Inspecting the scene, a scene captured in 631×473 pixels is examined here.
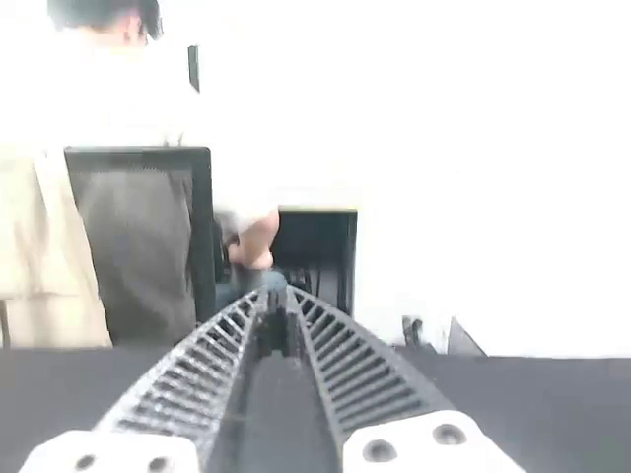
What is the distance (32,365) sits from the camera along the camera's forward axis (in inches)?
17.75

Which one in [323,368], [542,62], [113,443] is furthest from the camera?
[542,62]

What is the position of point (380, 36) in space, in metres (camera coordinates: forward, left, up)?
(1.045, -0.163, 0.448)

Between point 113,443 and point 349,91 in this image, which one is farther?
point 349,91

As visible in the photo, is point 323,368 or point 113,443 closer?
point 113,443

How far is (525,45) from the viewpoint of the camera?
102.8 centimetres

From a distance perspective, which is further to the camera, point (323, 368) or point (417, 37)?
point (417, 37)

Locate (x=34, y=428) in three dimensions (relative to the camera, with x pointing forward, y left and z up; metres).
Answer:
(0.361, 0.222, -0.160)

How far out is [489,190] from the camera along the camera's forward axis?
1.11 meters

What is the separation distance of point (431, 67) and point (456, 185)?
0.29 m

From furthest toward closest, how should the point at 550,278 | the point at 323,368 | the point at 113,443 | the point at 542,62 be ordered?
the point at 550,278 > the point at 542,62 > the point at 323,368 > the point at 113,443

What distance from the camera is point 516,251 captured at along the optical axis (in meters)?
1.14

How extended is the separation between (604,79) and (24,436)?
4.056 ft

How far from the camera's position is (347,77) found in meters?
1.07

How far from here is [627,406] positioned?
1.236ft

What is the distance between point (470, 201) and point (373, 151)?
10.82 inches

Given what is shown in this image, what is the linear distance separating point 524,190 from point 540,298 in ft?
0.95

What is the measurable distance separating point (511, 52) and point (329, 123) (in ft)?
1.45

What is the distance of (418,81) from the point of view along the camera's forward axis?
1.06 meters

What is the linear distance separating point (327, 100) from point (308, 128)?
82mm

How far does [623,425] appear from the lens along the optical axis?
35.4 cm

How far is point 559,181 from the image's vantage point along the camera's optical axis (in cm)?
109.2

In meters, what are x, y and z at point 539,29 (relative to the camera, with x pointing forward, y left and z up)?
(1.018, -0.521, 0.455)
